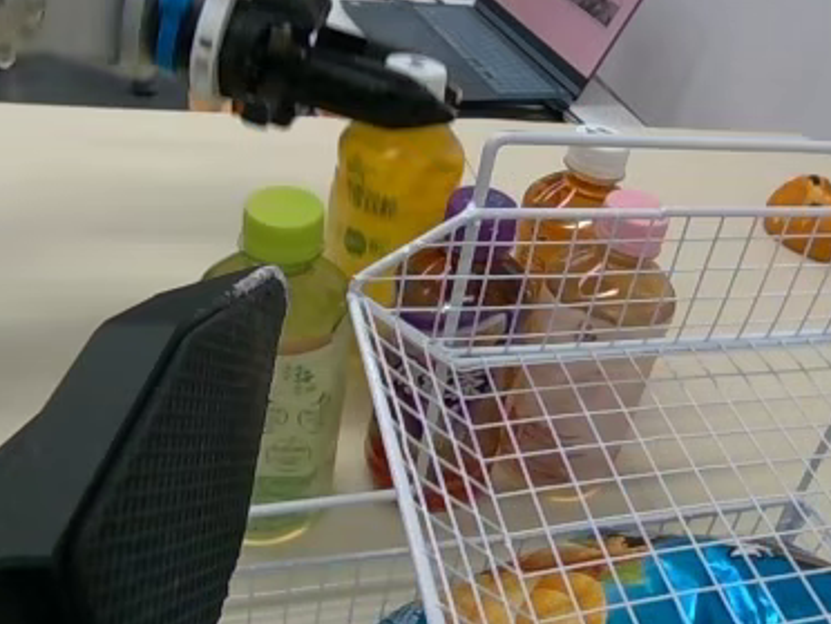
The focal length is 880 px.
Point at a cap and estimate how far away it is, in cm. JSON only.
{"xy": [280, 213], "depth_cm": 32.7}
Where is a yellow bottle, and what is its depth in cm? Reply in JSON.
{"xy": [394, 180], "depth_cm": 40.5}
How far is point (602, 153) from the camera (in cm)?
41.9
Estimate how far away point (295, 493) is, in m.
0.37
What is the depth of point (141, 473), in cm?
6.4
